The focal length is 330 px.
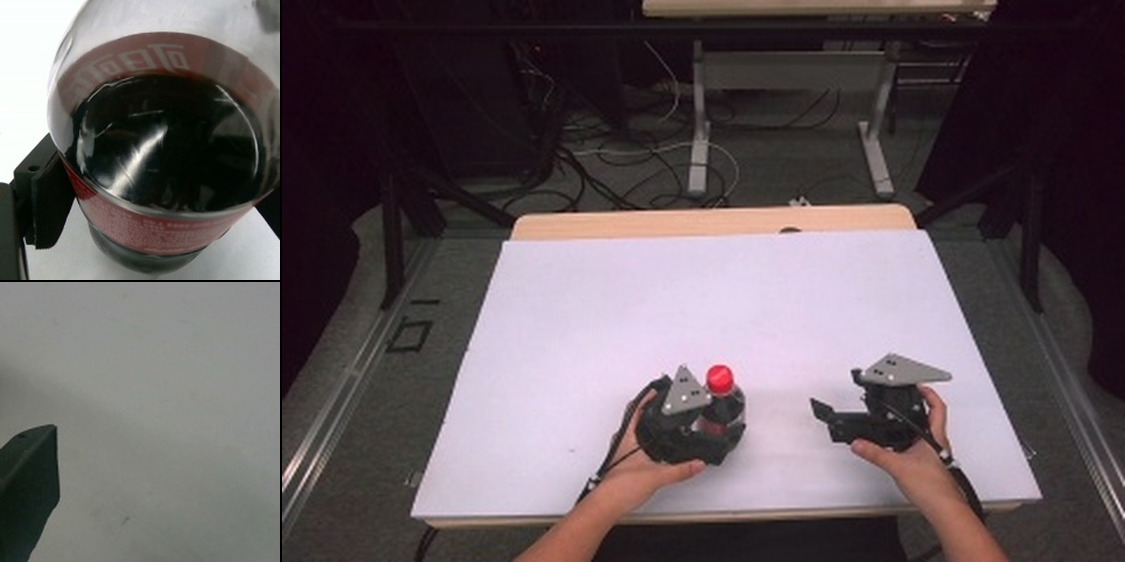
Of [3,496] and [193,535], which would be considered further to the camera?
[193,535]

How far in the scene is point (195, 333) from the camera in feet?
0.826

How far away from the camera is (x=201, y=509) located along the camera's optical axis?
0.554ft

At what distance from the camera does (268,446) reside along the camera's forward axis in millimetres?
188

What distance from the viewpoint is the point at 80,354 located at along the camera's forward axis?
24.5 cm

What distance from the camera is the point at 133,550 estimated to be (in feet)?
0.520

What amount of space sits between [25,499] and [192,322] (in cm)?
21.9

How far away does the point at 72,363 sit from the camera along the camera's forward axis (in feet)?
0.785

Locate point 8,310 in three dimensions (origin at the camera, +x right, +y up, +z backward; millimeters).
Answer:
(-112, 95, -285)

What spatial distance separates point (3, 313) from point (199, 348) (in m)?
0.168

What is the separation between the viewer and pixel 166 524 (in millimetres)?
165

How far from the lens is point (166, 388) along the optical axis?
22.0 centimetres

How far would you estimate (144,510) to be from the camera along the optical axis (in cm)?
17.0

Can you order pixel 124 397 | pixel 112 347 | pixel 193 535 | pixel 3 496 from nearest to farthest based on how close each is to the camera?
1. pixel 3 496
2. pixel 193 535
3. pixel 124 397
4. pixel 112 347

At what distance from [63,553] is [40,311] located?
20.3 cm

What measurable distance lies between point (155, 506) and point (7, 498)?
11.3 cm

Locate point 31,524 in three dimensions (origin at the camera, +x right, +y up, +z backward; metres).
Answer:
(-0.026, -0.025, -0.080)

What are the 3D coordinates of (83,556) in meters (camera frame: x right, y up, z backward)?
(-0.027, -0.064, -0.158)

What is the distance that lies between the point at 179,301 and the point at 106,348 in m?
0.082

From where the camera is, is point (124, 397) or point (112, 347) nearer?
point (124, 397)

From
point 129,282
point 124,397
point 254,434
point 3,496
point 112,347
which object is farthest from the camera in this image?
point 129,282

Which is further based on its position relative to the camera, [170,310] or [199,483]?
[170,310]

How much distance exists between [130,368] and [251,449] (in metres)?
0.099
